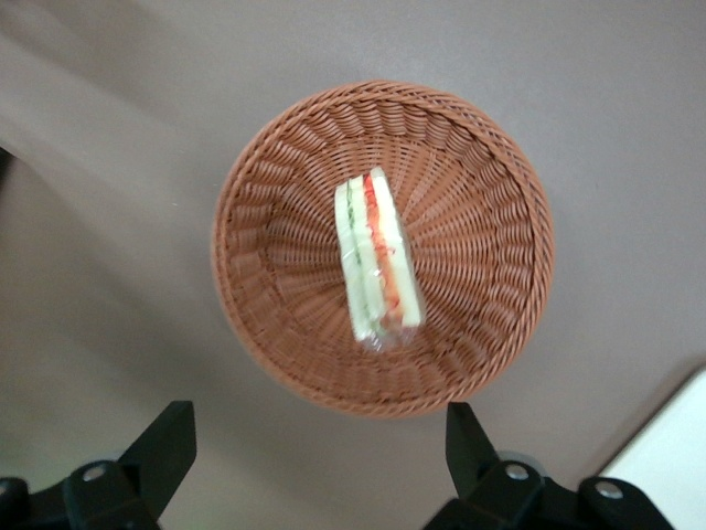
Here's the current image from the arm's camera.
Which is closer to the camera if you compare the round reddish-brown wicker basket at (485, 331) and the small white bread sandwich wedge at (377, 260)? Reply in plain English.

The small white bread sandwich wedge is the nearer one.

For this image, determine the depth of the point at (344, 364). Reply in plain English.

I'd say 0.427 m.

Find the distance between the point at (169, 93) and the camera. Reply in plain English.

The depth is 0.408 m.

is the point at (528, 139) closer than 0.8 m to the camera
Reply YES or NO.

YES.

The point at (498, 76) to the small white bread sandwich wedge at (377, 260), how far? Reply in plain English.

Close to 0.203 m.

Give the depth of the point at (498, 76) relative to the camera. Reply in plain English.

Maybe 0.373 m.

